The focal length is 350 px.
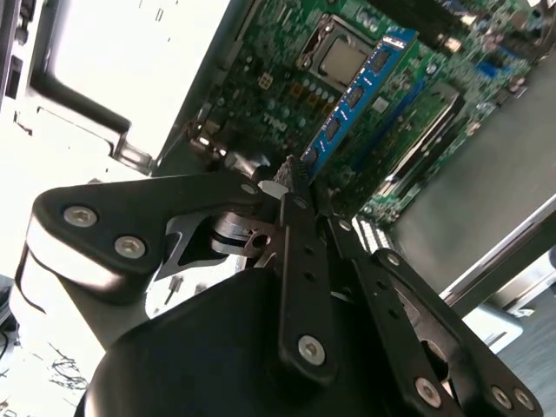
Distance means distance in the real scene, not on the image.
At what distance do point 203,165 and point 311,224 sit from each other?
187mm

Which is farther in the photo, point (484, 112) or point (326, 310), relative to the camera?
point (484, 112)

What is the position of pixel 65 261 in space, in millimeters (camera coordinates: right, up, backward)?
(-44, -11, -71)

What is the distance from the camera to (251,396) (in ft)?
0.197

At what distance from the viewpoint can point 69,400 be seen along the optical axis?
73.14 inches

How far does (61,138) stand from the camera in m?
0.205

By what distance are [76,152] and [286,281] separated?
0.186 metres

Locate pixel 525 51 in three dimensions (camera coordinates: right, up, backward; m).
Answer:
(0.212, 0.131, -0.290)

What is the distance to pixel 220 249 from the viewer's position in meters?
0.112

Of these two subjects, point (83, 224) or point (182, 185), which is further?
point (182, 185)

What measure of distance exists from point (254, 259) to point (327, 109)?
10.16 inches

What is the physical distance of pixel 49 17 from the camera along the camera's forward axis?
18.1 cm

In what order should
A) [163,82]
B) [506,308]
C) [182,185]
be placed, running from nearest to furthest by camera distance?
[182,185]
[163,82]
[506,308]

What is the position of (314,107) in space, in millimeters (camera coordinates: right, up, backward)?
(38, 98, -344)

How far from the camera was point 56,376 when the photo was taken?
175.1cm

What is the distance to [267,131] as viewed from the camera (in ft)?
1.179

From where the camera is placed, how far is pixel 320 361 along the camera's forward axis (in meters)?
0.065

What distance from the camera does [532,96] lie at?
0.307 metres

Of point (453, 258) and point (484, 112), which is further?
point (484, 112)

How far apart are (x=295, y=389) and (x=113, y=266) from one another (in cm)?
4.3

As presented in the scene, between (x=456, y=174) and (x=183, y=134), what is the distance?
0.273m

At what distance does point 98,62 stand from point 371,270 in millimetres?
188

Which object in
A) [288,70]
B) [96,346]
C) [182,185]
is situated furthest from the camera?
[288,70]
